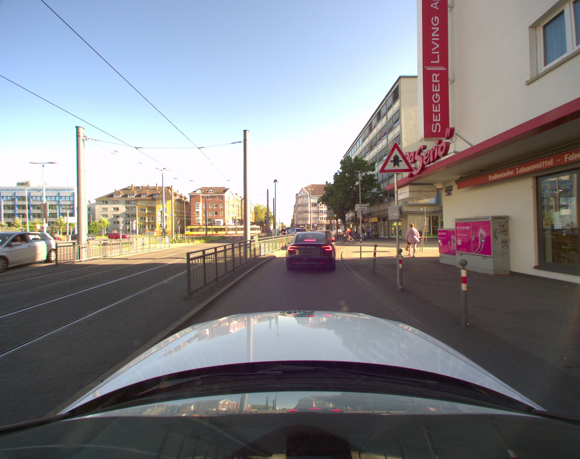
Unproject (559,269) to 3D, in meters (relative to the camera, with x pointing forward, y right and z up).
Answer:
(5.17, 6.33, -0.97)

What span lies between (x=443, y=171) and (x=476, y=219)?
1.84m

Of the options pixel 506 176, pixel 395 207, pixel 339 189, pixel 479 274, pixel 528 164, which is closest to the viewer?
pixel 528 164

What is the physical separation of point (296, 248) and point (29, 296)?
21.8 ft

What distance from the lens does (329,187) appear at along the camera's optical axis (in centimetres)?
3839

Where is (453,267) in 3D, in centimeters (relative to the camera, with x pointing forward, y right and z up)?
(754, 553, -136)

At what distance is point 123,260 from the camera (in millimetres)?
10736

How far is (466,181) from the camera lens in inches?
292

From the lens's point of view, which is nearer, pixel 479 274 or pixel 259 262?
pixel 479 274

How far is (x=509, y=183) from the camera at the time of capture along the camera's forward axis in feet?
20.9

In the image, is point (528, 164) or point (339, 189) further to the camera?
point (339, 189)

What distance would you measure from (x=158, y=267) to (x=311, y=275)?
6077mm

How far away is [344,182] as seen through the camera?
2888 cm

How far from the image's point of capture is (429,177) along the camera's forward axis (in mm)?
8280

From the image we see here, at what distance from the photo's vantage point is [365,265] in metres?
8.57

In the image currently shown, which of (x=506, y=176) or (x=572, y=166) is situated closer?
(x=572, y=166)

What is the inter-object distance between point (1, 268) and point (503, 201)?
58.0ft

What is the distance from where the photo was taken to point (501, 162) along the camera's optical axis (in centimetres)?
637

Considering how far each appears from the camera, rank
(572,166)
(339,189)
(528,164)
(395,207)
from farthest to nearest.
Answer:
(339,189) → (395,207) → (528,164) → (572,166)

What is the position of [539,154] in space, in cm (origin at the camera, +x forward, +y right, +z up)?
(522, 589, 174)

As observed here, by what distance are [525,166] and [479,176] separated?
1.36 m

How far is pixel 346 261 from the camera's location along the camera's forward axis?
9946 mm

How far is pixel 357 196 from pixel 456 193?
2305cm
